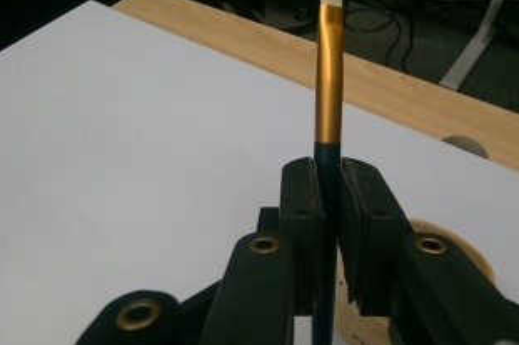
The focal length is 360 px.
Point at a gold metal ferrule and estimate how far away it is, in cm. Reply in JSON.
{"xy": [329, 72], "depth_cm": 8.2}
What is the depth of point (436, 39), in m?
1.619
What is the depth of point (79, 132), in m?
0.374
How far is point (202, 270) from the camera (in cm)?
28.2
